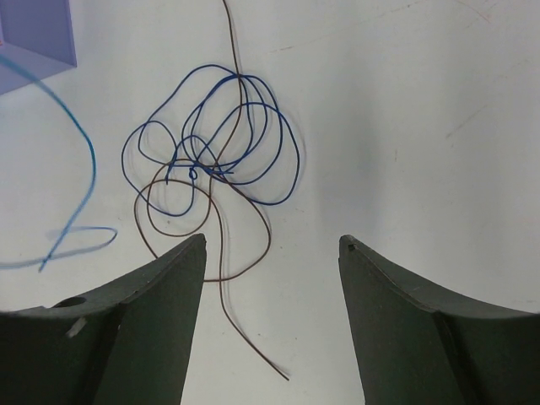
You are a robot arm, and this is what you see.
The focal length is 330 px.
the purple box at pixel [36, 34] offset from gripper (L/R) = left: 24.5 centimeters
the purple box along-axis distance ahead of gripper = 27.1 centimeters
